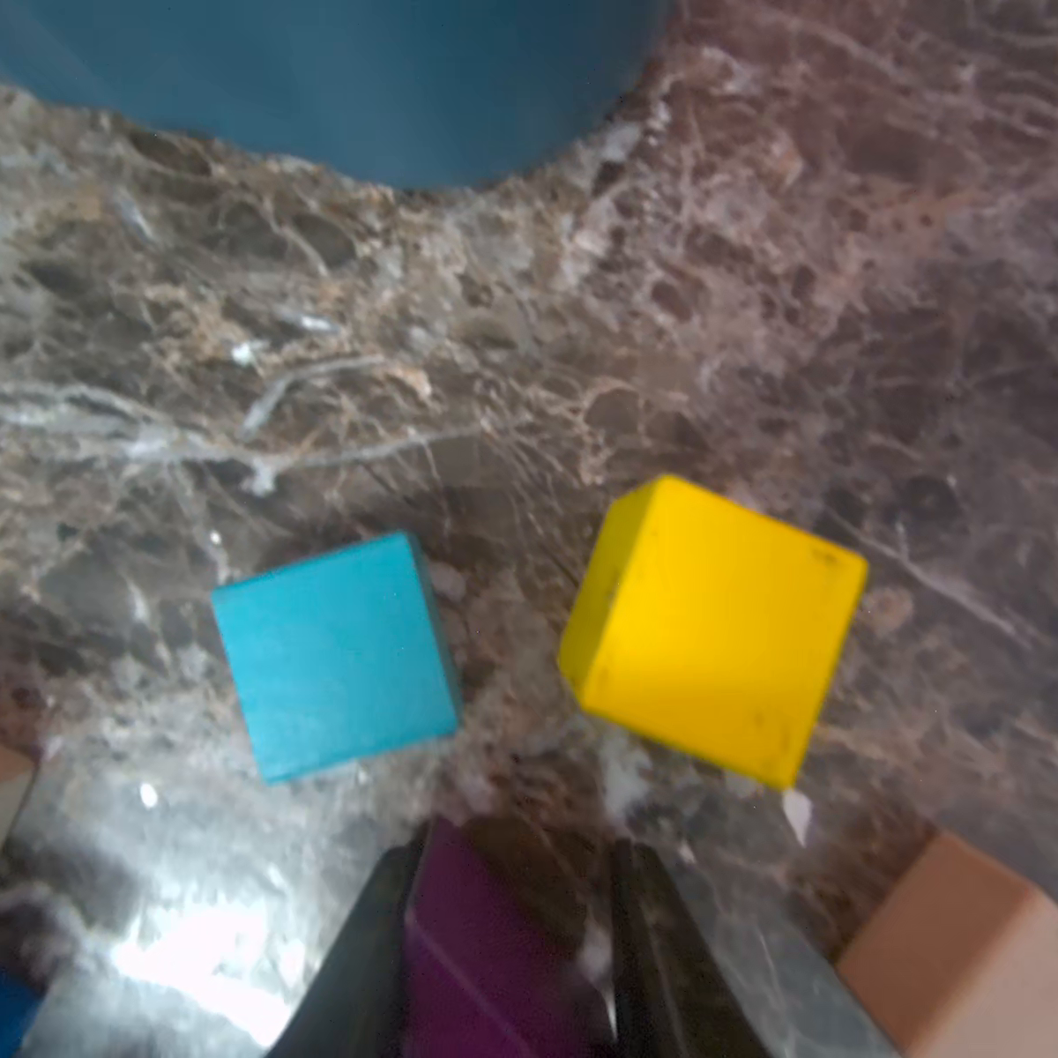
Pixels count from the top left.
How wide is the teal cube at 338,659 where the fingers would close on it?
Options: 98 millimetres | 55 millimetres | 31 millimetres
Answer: 31 millimetres
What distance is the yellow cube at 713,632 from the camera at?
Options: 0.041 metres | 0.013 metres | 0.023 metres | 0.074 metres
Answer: 0.074 metres
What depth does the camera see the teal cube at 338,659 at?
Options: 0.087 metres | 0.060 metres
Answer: 0.087 metres
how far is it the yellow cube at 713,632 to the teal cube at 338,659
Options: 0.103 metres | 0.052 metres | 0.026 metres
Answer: 0.052 metres
